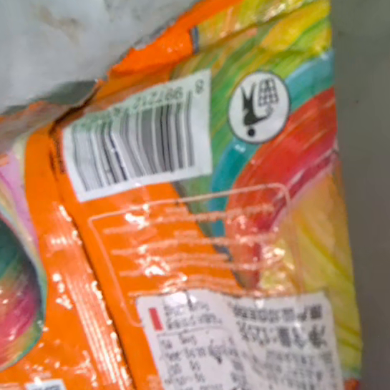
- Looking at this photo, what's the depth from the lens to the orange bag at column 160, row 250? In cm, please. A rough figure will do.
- 10 cm
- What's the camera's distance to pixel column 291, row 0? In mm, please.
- 88 mm
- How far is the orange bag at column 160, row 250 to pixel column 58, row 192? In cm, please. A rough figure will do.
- 3 cm
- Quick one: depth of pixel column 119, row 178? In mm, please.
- 104 mm
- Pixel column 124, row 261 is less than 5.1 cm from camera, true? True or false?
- false
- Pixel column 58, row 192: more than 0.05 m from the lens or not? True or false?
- true
